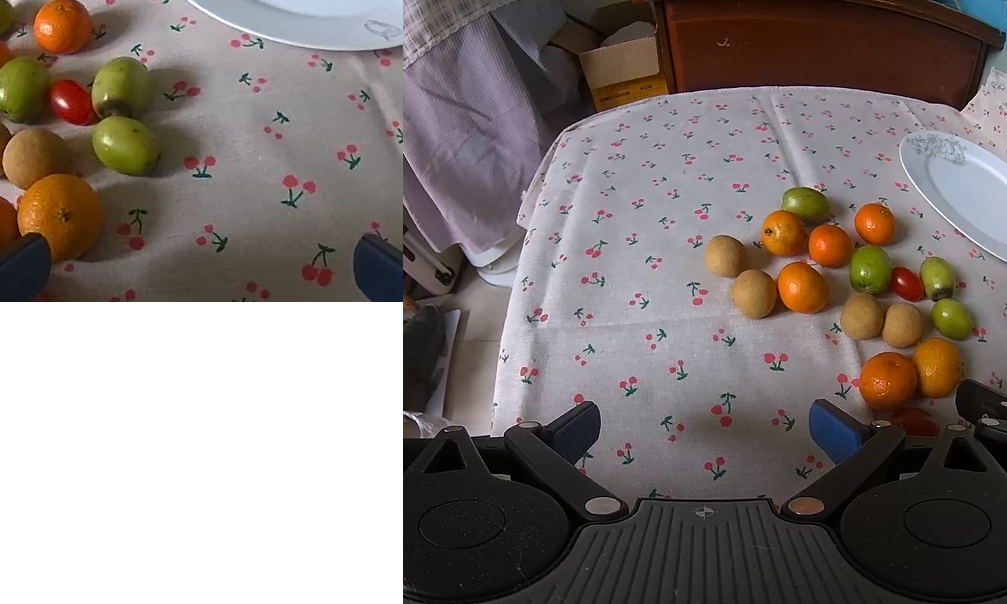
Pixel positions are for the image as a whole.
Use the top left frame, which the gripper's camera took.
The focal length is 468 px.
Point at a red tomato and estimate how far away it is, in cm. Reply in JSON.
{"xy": [71, 101], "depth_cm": 21.3}
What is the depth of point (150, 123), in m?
0.219
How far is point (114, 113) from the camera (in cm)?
20.5
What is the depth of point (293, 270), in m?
0.177
